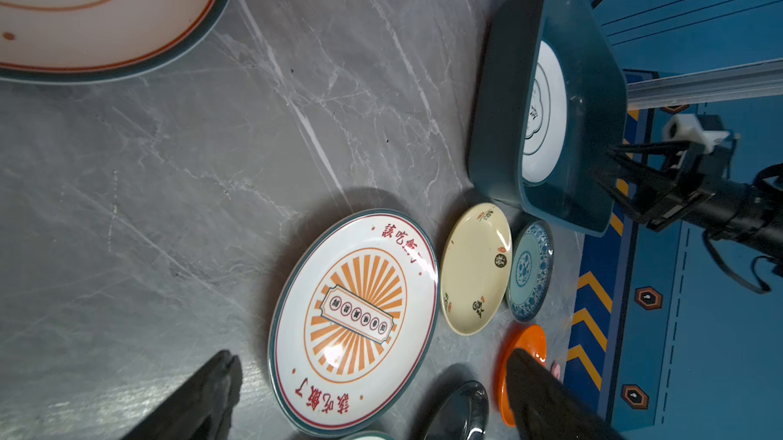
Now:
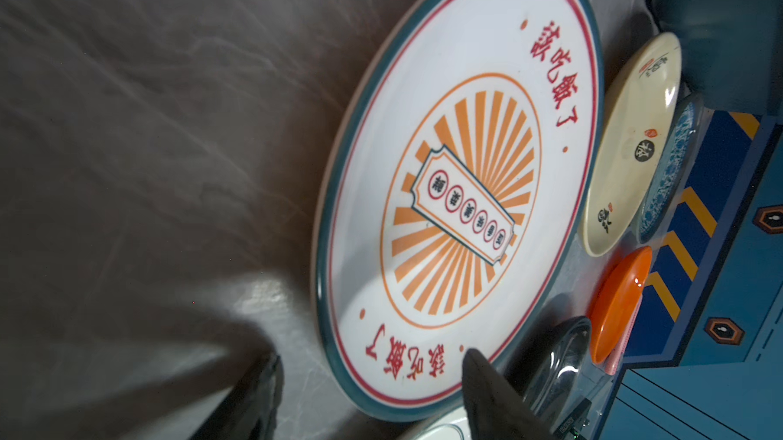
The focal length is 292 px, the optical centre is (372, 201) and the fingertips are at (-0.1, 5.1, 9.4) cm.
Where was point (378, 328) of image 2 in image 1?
[303, 380]
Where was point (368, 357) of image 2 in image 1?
[297, 395]
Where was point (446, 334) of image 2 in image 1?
[350, 387]
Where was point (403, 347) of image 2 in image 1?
[319, 393]
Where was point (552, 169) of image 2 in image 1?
[414, 284]
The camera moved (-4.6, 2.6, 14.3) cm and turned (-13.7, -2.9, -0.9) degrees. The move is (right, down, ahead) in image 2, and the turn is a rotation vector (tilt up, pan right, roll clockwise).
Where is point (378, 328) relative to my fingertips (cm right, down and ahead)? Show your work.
In image 1: (303, 380)
Lens distortion: small
With the camera's turn undone = (303, 380) rotated by (13.7, 2.9, 0.9) degrees = (323, 293)
Parallax in x = 323 - 378 = -55 px
Pixels from centre = 323 - 372 = -49 px
Depth = (focal length * move right - pixels from centre * move ahead) / parallax = (292 * (-4.6) - (-49) * 14.3) / (-55) = (-1343.2 - (-700.7)) / (-55) = -642.5 / (-55) = 11.7 cm
Right of the camera ≈ 0.2 cm
Down from the camera ≈ 4.8 cm
Offset = (right, down, depth) - fingertips = (0.2, 4.8, 11.7) - (-0.1, 5.1, 9.4) = (0.3, -0.3, 2.3) cm
Would closing now pinch that exact spot? no
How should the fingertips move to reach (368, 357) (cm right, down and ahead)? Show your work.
In image 1: (297, 395)
Lens distortion: small, but non-square pixels can throw off triangulation
Depth ≈ 11.0 cm
Right of the camera ≈ -0.1 cm
Down from the camera ≈ 5.5 cm
Offset = (right, down, depth) - fingertips = (-0.1, 5.5, 11.0) - (-0.1, 5.1, 9.4) = (0.0, 0.4, 1.6) cm
Would closing now pinch that exact spot? maybe
